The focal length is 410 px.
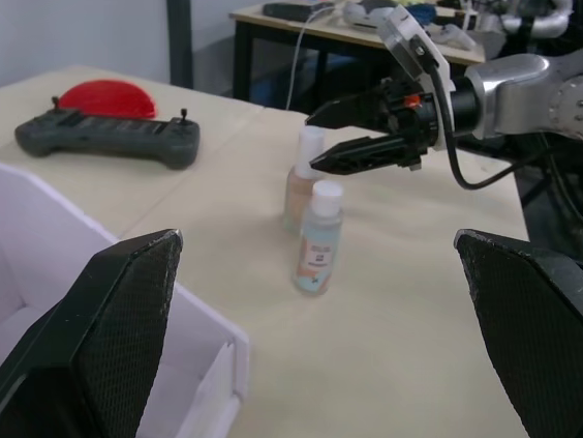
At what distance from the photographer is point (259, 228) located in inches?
16.50

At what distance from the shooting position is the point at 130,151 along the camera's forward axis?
48.0 centimetres

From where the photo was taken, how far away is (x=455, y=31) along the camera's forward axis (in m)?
1.250

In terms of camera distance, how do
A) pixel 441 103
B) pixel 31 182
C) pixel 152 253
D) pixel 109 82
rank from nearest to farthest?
pixel 152 253, pixel 31 182, pixel 441 103, pixel 109 82

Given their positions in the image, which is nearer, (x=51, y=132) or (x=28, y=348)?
(x=28, y=348)

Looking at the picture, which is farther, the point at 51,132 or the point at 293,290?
the point at 51,132

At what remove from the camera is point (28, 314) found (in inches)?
11.10

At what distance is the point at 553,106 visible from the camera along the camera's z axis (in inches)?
12.92

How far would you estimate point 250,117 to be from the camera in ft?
2.114

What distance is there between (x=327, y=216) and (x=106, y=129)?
32.1 centimetres

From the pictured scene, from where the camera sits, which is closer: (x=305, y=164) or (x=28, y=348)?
(x=28, y=348)

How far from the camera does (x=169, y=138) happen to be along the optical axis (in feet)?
1.574

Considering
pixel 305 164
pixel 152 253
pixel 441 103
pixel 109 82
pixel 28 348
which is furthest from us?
pixel 109 82

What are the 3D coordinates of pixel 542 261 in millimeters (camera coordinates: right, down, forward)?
(44, 7, 73)

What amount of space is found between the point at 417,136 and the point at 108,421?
309 mm

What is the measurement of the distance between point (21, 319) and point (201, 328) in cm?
14.4

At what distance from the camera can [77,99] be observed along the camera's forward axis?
1.837ft

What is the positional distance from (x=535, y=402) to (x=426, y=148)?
0.943 feet

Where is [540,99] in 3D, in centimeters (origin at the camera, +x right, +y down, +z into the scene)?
(20.1, -9.6, 33.0)

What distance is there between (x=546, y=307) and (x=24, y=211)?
10.18 inches

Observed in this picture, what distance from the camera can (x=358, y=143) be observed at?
0.337 meters

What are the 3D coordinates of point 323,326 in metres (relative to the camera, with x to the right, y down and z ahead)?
(0.025, 0.086, 0.330)

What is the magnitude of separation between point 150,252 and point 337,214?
0.243 m
